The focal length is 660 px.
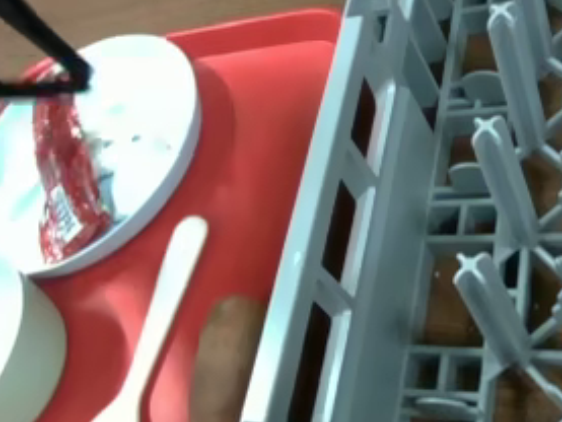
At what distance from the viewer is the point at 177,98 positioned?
0.438 m

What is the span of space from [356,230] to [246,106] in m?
0.178

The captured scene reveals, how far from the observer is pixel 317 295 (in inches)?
9.15

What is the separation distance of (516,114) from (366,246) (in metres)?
0.092

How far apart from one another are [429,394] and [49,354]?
0.215 meters

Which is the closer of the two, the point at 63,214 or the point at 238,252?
the point at 238,252

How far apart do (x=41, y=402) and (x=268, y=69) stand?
23.3 cm

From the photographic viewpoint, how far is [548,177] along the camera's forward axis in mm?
291

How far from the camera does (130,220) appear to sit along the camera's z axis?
394mm

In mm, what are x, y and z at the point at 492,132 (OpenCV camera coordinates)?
(70, -26, 212)

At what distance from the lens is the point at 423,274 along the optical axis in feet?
0.939

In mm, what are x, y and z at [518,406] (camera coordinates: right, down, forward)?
(95, 78, 248)

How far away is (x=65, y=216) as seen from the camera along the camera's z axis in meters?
0.418

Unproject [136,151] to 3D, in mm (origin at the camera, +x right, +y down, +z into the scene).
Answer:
(-87, -37, 436)

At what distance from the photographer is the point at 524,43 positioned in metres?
0.248

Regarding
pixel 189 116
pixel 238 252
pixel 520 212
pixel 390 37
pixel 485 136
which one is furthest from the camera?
pixel 189 116

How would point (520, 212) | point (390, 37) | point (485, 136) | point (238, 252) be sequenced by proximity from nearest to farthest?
point (485, 136)
point (520, 212)
point (390, 37)
point (238, 252)

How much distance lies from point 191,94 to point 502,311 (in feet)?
0.901

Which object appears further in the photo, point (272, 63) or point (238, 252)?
point (272, 63)

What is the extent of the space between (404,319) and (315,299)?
53mm

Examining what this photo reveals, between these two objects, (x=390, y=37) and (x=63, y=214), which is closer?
(x=390, y=37)

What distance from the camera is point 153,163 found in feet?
1.384

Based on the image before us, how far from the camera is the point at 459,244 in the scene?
28.3cm
